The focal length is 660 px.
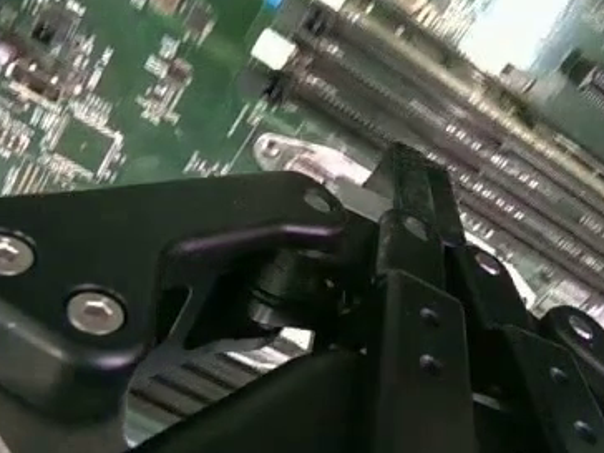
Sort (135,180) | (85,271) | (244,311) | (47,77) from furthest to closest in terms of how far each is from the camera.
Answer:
(135,180), (47,77), (244,311), (85,271)

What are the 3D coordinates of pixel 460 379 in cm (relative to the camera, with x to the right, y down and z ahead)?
(2.0, 1.9, 8.2)

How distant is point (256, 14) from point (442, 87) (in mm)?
55

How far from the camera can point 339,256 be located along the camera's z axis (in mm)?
113

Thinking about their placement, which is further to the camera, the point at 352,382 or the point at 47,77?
the point at 47,77

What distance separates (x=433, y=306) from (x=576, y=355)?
3.1cm

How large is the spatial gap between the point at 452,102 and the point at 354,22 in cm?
3.5

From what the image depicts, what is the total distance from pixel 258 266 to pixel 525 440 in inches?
1.91

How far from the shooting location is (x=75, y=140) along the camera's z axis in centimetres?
19.9

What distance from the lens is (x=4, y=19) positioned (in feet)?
0.61

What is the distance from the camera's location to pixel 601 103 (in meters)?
0.18

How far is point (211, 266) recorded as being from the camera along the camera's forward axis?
96 millimetres

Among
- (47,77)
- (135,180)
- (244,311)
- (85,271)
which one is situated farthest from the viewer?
(135,180)

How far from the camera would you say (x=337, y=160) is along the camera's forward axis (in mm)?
194

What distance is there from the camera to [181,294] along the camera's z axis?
0.10 meters

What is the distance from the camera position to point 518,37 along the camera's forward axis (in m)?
0.17

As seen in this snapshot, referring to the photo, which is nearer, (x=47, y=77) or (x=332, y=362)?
(x=332, y=362)

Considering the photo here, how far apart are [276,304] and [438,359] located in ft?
0.11

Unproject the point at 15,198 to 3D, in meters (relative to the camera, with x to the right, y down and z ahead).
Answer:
(-0.035, -0.003, 0.083)

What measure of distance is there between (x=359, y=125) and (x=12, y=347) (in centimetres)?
13.4

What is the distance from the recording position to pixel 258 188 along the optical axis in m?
0.11

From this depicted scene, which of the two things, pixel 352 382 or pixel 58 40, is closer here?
pixel 352 382

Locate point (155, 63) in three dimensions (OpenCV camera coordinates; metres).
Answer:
(-0.040, -0.045, 0.187)
